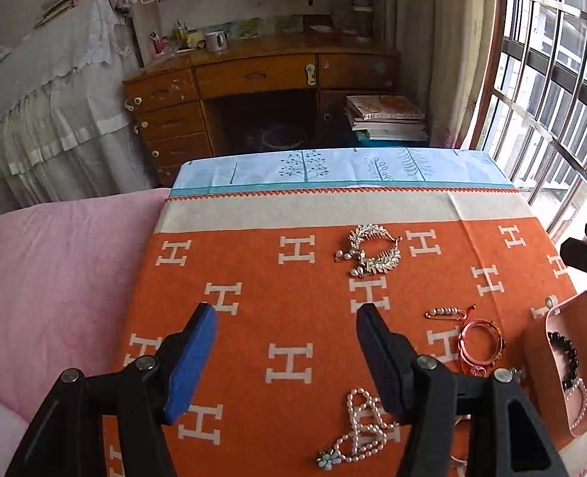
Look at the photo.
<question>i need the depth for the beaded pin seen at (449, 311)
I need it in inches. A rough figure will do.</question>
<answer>It's 11 in away.</answer>
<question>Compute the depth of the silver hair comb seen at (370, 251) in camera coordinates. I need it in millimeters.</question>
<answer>About 357 mm.</answer>
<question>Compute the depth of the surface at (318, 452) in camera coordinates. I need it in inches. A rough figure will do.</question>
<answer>About 8 in.</answer>
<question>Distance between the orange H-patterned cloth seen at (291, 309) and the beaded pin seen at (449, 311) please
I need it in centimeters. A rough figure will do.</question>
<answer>Close to 19 cm.</answer>
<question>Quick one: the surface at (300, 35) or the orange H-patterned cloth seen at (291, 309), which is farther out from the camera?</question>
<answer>That would be the surface at (300, 35).</answer>
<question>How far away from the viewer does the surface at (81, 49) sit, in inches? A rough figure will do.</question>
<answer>Looks like 30 in.</answer>
